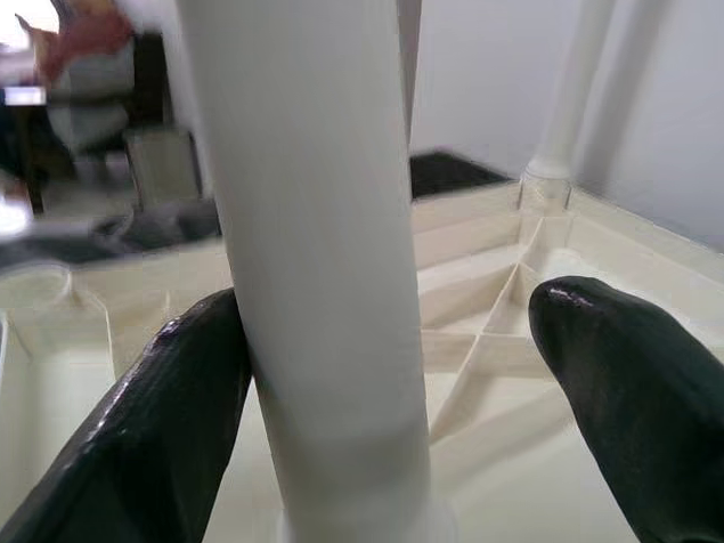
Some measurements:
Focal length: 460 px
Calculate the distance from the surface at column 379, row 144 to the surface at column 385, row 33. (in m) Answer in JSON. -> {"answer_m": 0.016}
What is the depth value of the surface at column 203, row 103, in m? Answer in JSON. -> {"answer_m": 0.071}
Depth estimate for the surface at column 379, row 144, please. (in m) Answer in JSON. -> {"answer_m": 0.072}
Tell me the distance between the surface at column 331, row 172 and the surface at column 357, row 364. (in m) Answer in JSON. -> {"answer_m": 0.034}
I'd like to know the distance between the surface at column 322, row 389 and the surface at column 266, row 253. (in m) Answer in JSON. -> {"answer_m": 0.026}
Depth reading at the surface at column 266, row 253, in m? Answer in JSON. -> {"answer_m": 0.075}
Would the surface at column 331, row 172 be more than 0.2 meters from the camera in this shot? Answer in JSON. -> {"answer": false}
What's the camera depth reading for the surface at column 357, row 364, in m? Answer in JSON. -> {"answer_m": 0.082}
